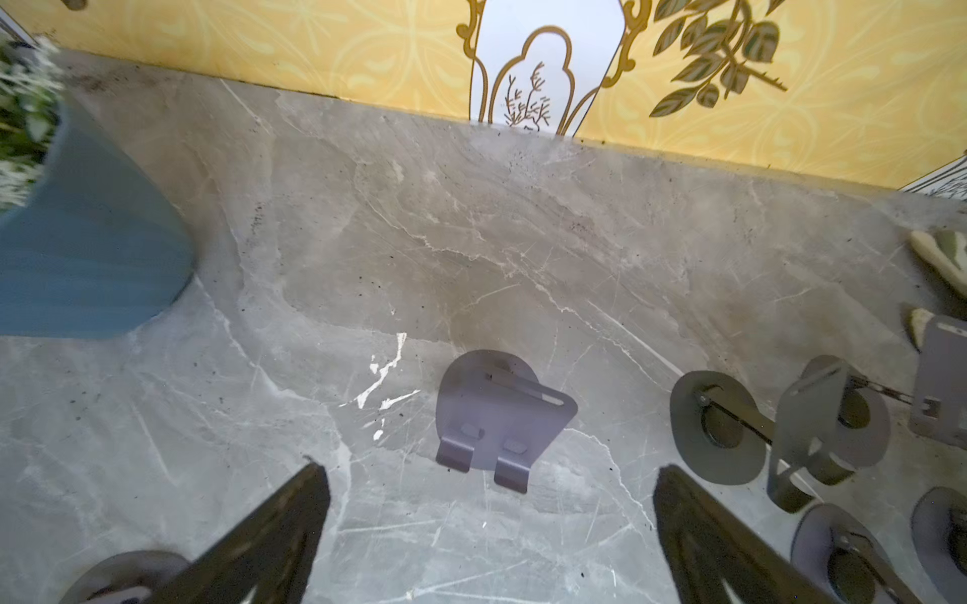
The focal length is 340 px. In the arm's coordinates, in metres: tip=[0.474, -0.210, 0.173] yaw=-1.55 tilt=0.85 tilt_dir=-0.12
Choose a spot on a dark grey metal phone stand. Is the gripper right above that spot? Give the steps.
Dark grey metal phone stand: pixel (501, 416)
Spot straight below the gripper: (452, 453)
Error right in the image ≈ 0.022 m
Error up in the image ≈ 0.020 m
Image right, in the arm's axes = (cos(yaw), sin(yaw)) = (cos(-1.55), sin(-1.55)) = (0.021, -1.000)
Image up, in the arm's axes = (-sin(yaw), cos(yaw)) = (1.000, 0.021)
Move = error right × image right + error up × image up = 0.022 × (0.021, -1.000) + 0.020 × (1.000, 0.021) = (0.020, -0.022) m
Goal = tip + move = (0.474, -0.210) + (0.020, -0.022) = (0.494, -0.232) m
Length of the move = √(0.020² + (-0.022)²) = 0.030 m
Lined up (within 0.02 m)? 0.030 ≥ 0.02, so no
